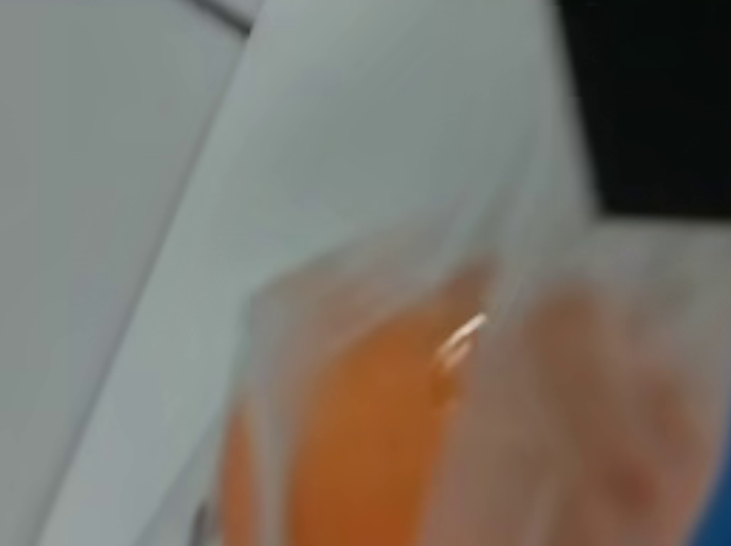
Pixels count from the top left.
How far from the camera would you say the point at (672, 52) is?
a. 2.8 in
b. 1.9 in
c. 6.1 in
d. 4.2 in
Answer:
d
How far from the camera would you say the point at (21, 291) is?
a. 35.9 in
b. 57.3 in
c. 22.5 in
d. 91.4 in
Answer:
c
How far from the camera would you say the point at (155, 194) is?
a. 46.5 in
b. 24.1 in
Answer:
b
